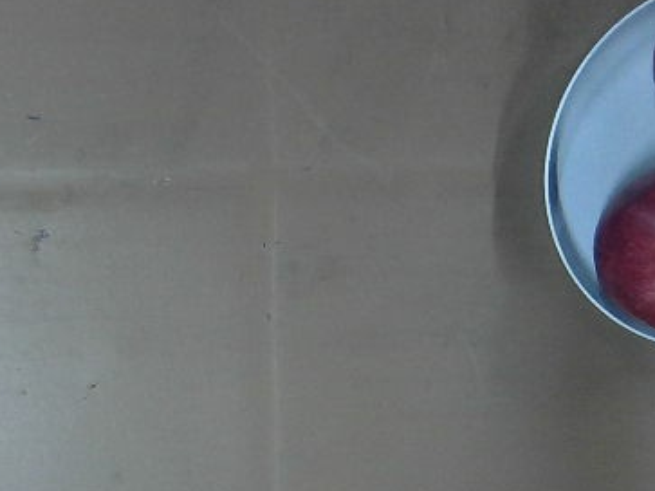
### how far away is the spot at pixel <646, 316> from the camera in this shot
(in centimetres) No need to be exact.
42 centimetres

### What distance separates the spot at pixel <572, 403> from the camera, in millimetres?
470 millimetres

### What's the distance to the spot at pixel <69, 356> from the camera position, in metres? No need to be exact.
0.43 metres

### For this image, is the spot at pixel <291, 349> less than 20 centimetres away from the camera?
no

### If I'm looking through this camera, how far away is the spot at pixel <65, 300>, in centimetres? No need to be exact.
43 centimetres

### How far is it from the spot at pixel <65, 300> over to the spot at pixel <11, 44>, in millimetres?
131 millimetres

